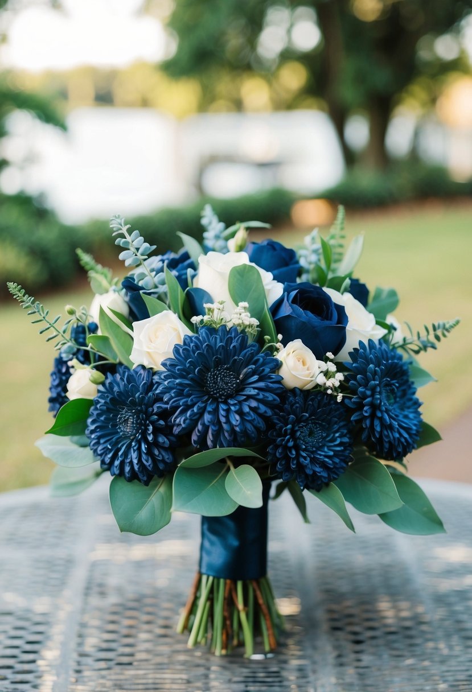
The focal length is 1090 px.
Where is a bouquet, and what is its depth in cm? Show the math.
Position in the image: (237, 403)
Endpoints: (8, 285), (440, 524)
Apparent span = sqrt((440 - 8)**2 + (524 - 285)**2) = 494 px
Real span ~ 39.1 cm
Depth = focal length * real span / apparent span = 1090 * 39.1 / 494 = 86.3 cm
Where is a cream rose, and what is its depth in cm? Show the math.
Position in the image: (221, 275)
Endpoints: (198, 270), (282, 288)
Apparent span = sqrt((282 - 198)**2 + (288 - 270)**2) = 86 px
Real span ~ 6.9 cm
Depth = focal length * real span / apparent span = 1090 * 6.9 / 86 = 87.5 cm
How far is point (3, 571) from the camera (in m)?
1.08
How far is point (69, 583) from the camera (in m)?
1.06
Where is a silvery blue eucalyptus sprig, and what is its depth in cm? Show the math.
Position in the image: (213, 230)
Endpoints: (205, 204), (220, 252)
Apparent span = sqrt((220 - 205)**2 + (252 - 204)**2) = 50 px
Real span ~ 4.5 cm
Depth = focal length * real span / apparent span = 1090 * 4.5 / 50 = 98.1 cm
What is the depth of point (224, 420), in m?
0.81
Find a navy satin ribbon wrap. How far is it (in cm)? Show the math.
Position in the image: (236, 542)
Endpoints: (215, 576), (270, 484)
Apparent span = sqrt((270 - 215)**2 + (576 - 484)**2) = 107 px
Real span ~ 9.2 cm
Depth = focal length * real span / apparent span = 1090 * 9.2 / 107 = 93.7 cm
